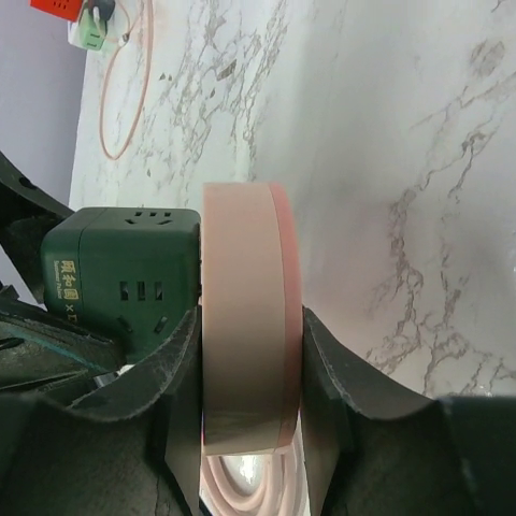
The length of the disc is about 8.4 centimeters.
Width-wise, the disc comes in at 2.7 centimeters.
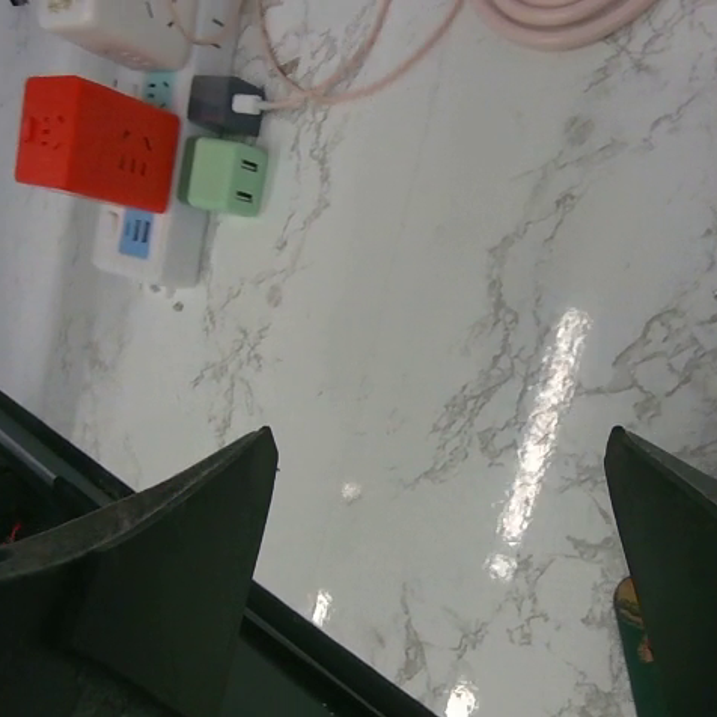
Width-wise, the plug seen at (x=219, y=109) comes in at 4.0 centimeters.
